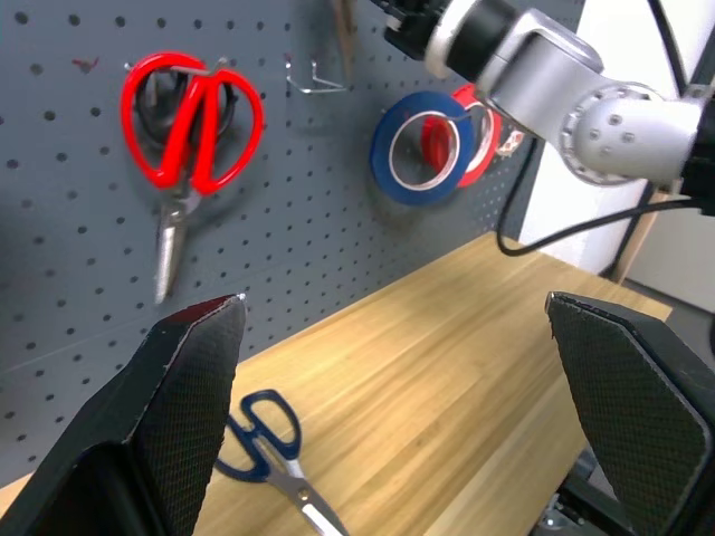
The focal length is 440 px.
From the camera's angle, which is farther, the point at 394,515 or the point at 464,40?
the point at 394,515

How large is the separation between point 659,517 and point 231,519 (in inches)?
12.59

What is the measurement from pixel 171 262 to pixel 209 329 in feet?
0.900

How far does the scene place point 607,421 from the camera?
79mm

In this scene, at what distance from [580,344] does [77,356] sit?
344mm

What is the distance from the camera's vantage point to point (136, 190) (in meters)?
0.294

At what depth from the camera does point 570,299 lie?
3.79 inches

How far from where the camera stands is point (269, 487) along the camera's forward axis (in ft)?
1.114

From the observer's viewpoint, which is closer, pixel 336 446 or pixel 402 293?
pixel 336 446

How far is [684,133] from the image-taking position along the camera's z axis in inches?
8.81

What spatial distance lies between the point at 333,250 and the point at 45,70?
293mm

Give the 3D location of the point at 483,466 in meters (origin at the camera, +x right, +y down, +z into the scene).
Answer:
(0.109, 0.167, 0.370)

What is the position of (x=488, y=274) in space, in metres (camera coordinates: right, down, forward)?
(0.192, 0.006, 0.629)

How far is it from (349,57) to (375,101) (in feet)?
0.186

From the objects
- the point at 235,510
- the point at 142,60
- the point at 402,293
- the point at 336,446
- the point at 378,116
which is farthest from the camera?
the point at 402,293

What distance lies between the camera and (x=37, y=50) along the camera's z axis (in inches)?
9.10

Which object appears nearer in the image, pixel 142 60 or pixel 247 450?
pixel 142 60

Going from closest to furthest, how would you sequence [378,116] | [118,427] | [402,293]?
1. [118,427]
2. [378,116]
3. [402,293]

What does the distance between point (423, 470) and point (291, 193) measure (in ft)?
0.865

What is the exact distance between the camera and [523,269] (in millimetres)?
650

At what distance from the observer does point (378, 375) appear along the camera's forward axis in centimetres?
44.6

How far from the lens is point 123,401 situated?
62 mm

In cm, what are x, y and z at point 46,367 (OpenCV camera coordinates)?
(-21.8, 6.9, 30.7)
